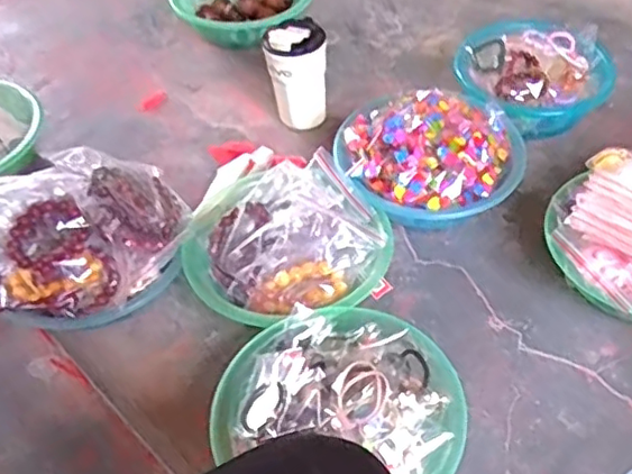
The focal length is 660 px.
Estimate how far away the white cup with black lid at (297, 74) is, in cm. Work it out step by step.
Edge pixels: (295, 18), (295, 130)
True size ≈ 16.3 cm
Apparent size = 130 − 18 = 112 px
Distance = focal length × true size / apparent size = 660 × 16.3 / 112 = 96.1 cm
